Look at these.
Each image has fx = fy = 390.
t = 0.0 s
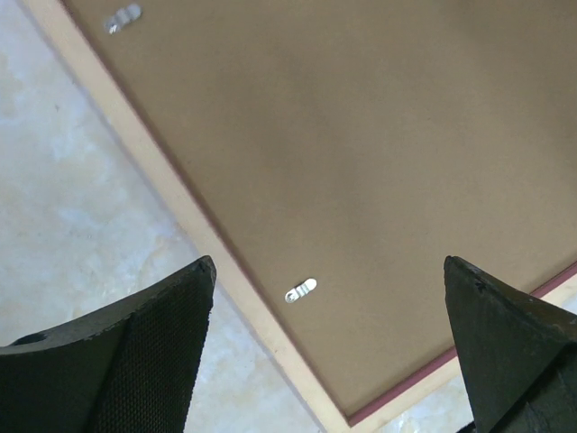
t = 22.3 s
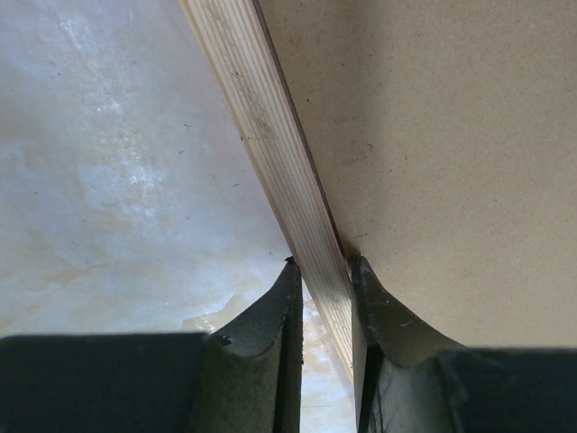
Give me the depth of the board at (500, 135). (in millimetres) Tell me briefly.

The board at (500, 135) sits about 130 millimeters away.

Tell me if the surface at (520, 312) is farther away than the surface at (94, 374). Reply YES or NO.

YES.

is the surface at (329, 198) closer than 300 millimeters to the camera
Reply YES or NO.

YES.

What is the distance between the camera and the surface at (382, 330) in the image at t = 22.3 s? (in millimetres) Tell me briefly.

About 83 millimeters.

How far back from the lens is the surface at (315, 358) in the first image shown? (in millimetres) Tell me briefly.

I'd say 292 millimeters.

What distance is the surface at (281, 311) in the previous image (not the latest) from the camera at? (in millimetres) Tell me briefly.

282 millimeters or so.

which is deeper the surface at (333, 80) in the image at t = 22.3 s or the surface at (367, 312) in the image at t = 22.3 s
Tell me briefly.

The surface at (333, 80) in the image at t = 22.3 s sits farther back.

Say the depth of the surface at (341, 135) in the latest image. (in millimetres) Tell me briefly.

That's 128 millimeters.

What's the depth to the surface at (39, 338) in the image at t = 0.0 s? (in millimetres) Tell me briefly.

81 millimeters.

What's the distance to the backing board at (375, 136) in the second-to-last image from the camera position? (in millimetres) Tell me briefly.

That's 268 millimeters.

